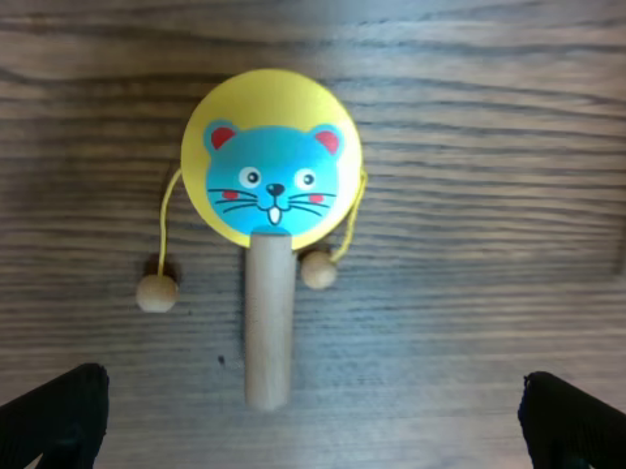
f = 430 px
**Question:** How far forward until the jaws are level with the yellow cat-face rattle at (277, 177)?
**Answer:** 4.1 centimetres

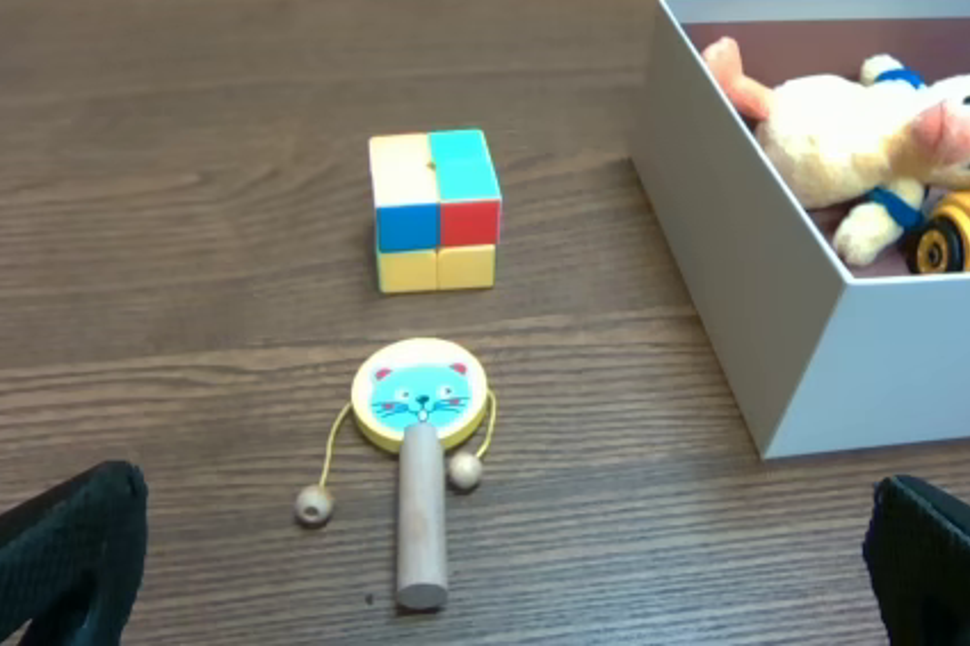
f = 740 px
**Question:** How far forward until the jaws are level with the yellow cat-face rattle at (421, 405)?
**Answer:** 14.2 centimetres

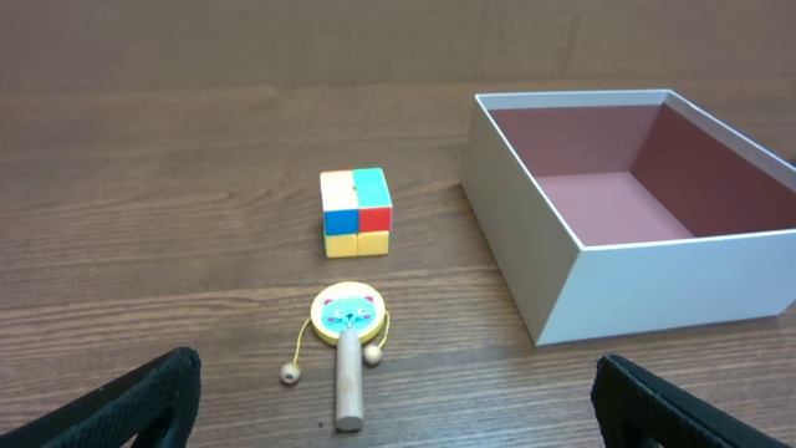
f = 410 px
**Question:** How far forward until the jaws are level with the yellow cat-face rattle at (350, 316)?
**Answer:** 14.3 centimetres

